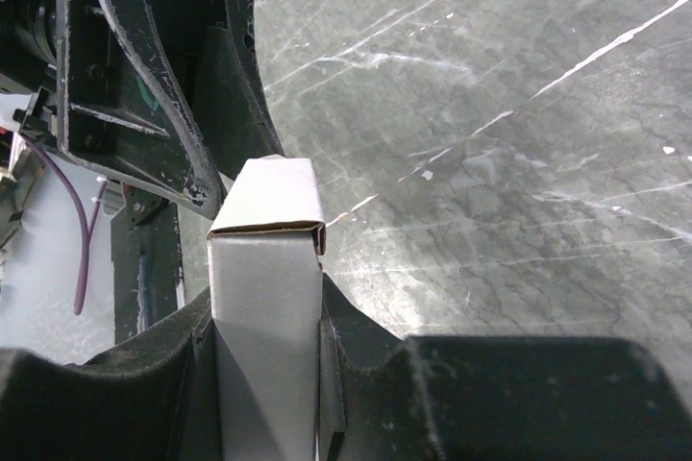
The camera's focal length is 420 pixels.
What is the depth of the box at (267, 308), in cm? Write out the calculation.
Physical size ≈ 2.5 cm
Opposite edges: (211, 308), (320, 308)
Size in pixels = 320 − 211 = 109 px
Distance = focal length × physical size / size in pixels = 420 × 2.5 / 109 = 9.6 cm
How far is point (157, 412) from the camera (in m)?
0.066
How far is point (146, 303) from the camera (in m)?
0.442
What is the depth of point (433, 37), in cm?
31.3
